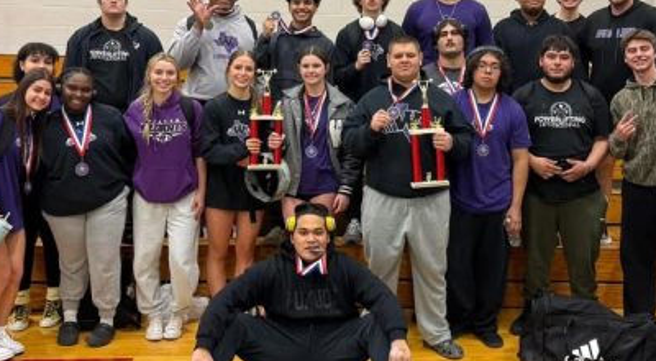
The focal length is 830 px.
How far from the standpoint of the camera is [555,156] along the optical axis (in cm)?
462

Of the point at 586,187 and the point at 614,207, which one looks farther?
the point at 614,207

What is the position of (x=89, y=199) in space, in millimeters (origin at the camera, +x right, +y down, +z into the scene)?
(-1289, 102, 4491)

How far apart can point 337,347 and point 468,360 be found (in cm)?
91

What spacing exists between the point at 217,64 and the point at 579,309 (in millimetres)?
2527

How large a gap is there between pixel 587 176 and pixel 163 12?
16.4 feet

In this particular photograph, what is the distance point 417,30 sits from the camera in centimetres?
520

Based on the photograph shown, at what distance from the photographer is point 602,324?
407 cm

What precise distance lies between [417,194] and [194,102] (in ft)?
4.50

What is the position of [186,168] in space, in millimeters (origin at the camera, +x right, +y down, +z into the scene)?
(-788, -68, 4616)

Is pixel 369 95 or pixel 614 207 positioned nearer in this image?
pixel 369 95

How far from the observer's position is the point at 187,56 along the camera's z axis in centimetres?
493

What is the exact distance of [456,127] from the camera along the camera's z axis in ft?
14.3

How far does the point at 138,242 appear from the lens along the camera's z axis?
4642 millimetres

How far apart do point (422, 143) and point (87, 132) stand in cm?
181

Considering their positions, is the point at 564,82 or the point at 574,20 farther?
the point at 574,20

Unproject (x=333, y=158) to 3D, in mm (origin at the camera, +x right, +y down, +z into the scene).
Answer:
(32, -123, 4615)

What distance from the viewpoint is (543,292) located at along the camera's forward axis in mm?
4367

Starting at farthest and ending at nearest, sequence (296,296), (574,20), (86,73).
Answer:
1. (574,20)
2. (86,73)
3. (296,296)

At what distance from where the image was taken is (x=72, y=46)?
503 centimetres

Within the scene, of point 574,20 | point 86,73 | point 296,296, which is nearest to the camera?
point 296,296

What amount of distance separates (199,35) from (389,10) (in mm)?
3882

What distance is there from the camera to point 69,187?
4.49 metres
